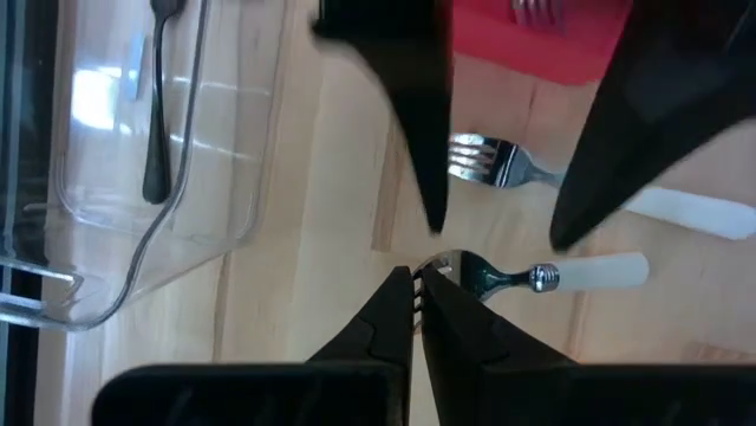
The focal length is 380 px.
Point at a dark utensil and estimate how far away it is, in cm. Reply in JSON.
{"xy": [156, 165], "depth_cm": 24.1}
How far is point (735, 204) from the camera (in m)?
0.19
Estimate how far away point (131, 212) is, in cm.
25.0
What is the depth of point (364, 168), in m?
0.22
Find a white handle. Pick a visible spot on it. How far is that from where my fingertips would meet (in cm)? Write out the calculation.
Where the fingertips would meet: pixel (416, 283), depth ≈ 11.0 cm
White handle: pixel (723, 218), depth ≈ 19.2 cm
Ahead = object depth - fingertip depth = 19.2 - 11.0 = 8.2 cm
Right of the fingertips ≈ 16.3 cm
Down from the fingertips ≈ -1.8 cm
Distance = √(ahead² + right² + down²) = √(8.2² + 16.3² + (-1.8)²) = 18.3 cm
